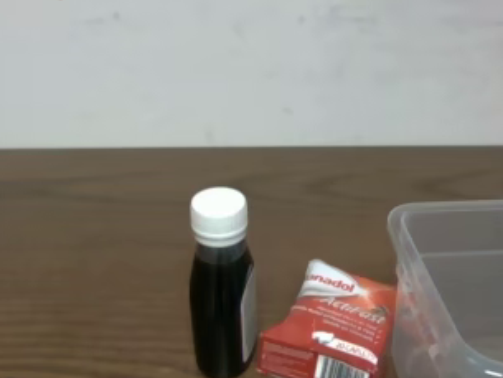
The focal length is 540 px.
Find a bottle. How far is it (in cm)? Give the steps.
Pixel: (223, 266)
Edge pixels: (190, 285), (254, 281)
Apparent span = sqrt((254 - 190)^2 + (285 - 281)^2) = 64 px
Physical span ≈ 3.5 cm
Depth = focal length * physical span / apparent span = 540 * 3.5 / 64 = 29.5 cm
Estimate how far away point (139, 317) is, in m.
0.37
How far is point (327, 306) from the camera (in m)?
0.32
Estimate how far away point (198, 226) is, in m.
0.28
